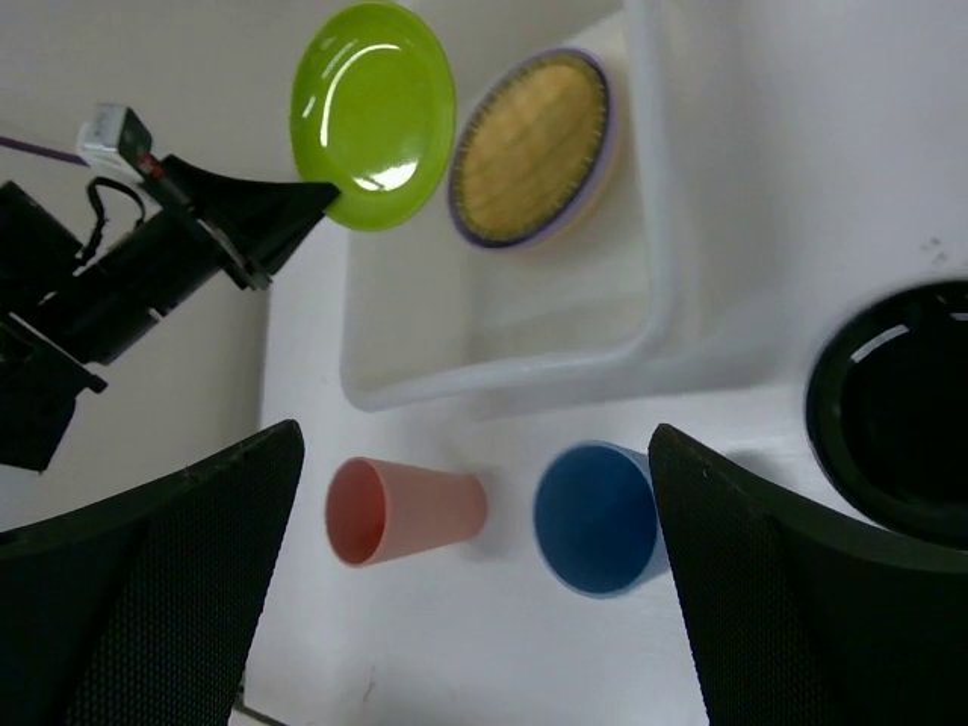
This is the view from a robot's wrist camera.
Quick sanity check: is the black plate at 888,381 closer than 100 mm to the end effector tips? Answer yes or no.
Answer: No.
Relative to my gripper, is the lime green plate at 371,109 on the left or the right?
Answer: Relative to the end effector, the lime green plate at 371,109 falls on the left.
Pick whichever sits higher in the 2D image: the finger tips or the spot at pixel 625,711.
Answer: The finger tips are higher in the 2D image.
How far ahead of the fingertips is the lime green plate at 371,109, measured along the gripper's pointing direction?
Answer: In the pointing direction, the distance still to close between the jaws and the lime green plate at 371,109 is 324 mm.
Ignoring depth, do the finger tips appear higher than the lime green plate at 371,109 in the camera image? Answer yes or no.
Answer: No.
